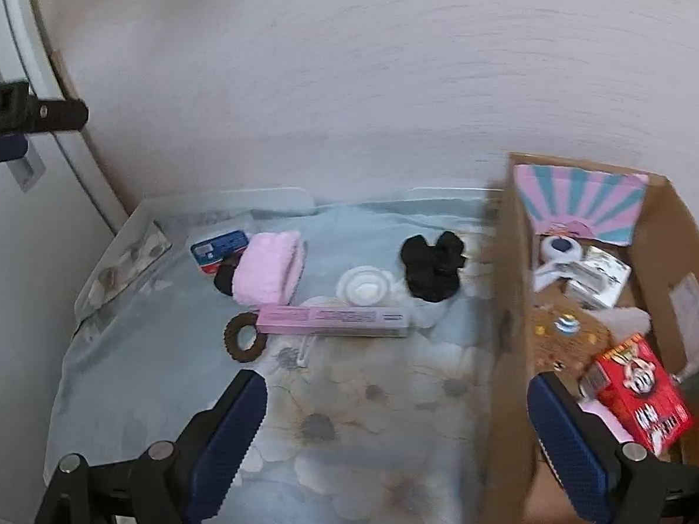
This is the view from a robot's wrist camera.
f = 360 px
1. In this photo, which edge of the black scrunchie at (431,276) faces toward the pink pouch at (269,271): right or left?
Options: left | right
left
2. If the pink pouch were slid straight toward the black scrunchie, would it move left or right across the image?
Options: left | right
right
